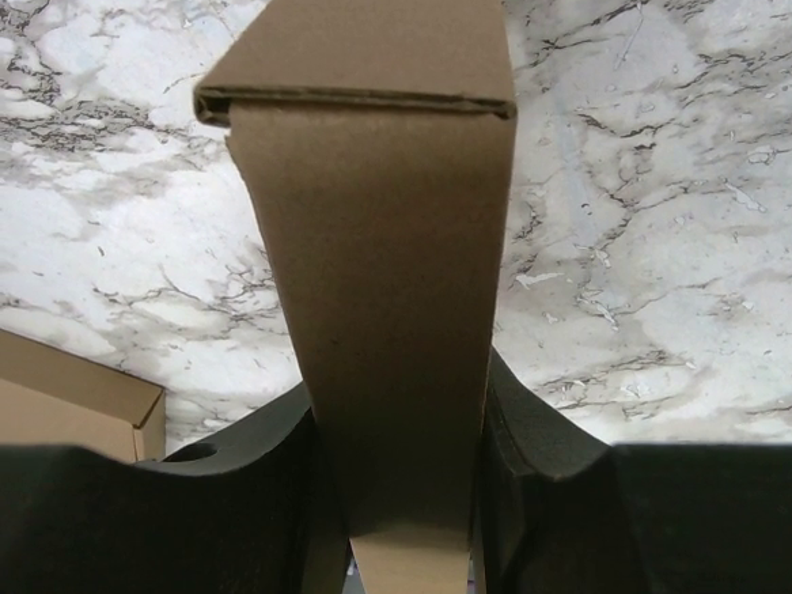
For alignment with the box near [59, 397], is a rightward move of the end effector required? no
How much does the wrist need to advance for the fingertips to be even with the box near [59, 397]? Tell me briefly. Estimated 7.8 centimeters.
